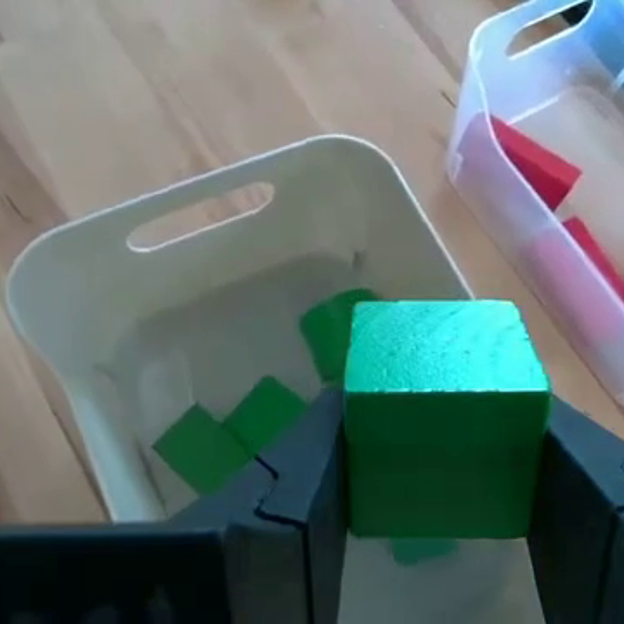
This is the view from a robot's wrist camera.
**which way should the green cube at (x=449, y=389) move sideways to be horizontally centered in the image? one word please.**
left

**Does the green cube at (x=449, y=389) measure more than 1 cm in width?**
Yes

